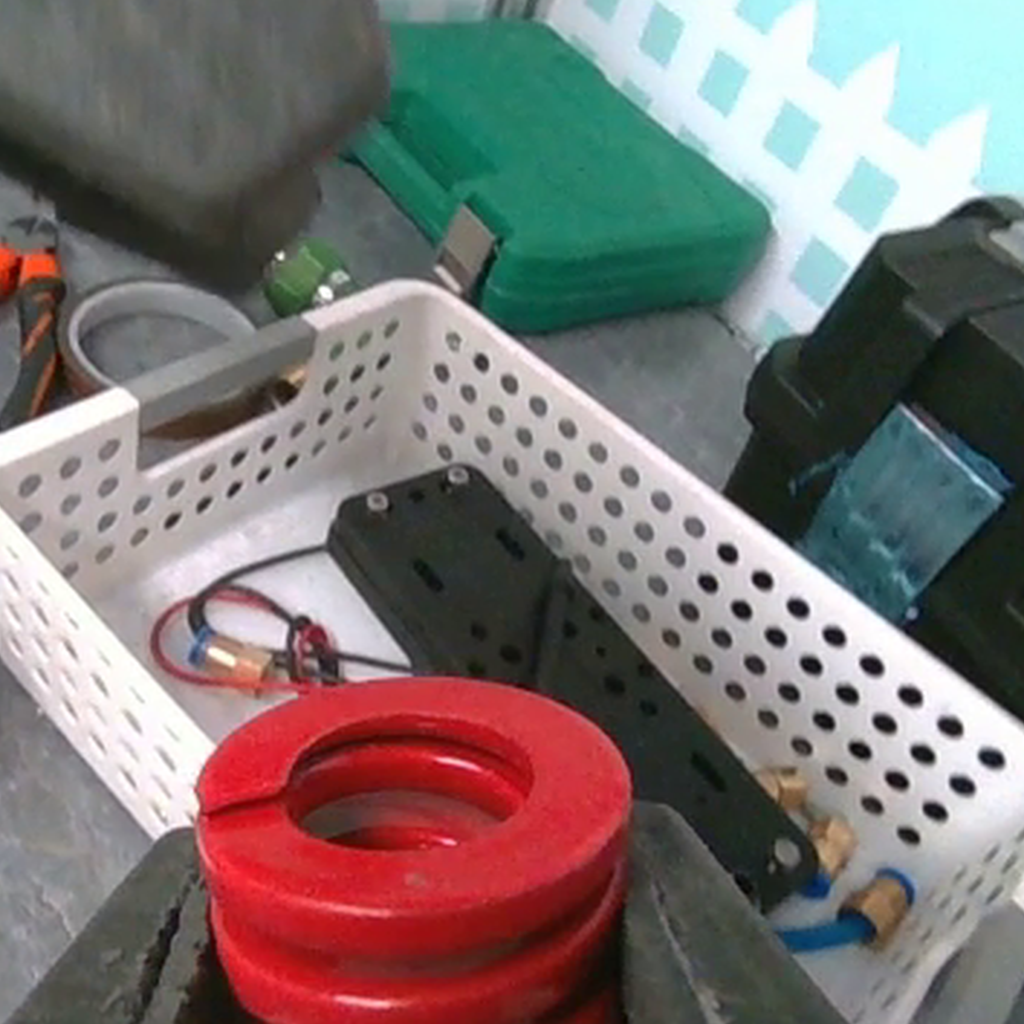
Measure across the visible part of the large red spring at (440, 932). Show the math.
True size ≈ 2.5 cm
Edges: (215, 932), (614, 932)
Size in the image = 614 − 215 = 399 px
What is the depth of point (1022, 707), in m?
0.350
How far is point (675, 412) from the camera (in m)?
0.572
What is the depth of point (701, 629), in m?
0.418
